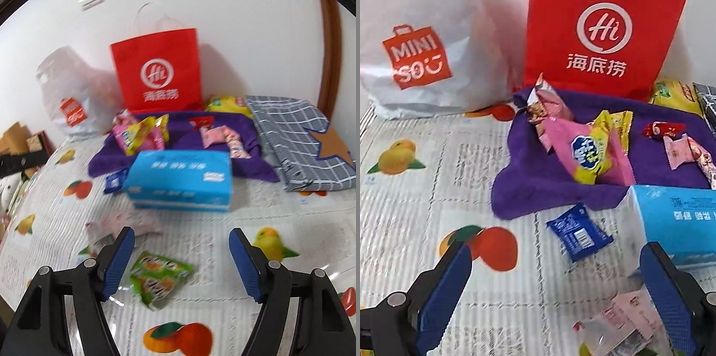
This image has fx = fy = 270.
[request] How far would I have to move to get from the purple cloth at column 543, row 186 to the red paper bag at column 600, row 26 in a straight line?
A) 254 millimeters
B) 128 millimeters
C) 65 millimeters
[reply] A) 254 millimeters
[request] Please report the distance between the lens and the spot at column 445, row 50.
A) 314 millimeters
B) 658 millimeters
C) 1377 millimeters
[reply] A) 314 millimeters
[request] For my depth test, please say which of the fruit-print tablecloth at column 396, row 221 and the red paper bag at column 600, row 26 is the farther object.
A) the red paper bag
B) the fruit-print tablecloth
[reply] A) the red paper bag
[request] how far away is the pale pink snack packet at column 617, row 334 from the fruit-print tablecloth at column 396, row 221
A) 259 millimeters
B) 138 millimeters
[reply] A) 259 millimeters
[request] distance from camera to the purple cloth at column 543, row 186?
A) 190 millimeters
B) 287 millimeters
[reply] B) 287 millimeters
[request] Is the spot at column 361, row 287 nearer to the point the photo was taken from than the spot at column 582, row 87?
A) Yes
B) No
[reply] A) Yes
